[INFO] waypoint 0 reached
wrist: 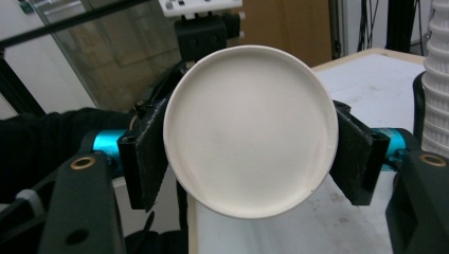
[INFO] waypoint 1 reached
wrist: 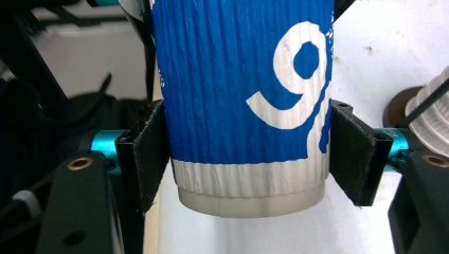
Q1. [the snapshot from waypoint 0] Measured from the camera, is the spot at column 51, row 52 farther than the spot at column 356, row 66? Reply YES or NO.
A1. YES

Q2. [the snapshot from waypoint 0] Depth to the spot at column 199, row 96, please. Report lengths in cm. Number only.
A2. 9.1

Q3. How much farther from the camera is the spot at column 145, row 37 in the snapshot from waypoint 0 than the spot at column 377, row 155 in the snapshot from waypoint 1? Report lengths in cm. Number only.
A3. 206.3

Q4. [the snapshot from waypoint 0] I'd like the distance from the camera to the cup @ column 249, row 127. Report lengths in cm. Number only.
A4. 8.8

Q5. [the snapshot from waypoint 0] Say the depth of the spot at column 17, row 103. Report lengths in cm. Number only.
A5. 123.7

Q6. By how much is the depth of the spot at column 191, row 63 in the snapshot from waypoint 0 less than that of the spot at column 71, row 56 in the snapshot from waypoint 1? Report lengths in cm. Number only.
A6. 111.9

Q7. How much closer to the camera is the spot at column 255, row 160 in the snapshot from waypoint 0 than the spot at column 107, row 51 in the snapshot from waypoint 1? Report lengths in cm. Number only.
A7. 124.8

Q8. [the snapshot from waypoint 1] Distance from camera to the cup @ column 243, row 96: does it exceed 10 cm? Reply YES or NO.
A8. NO

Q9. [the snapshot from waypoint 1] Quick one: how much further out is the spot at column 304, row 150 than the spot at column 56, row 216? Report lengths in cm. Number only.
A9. 2.7

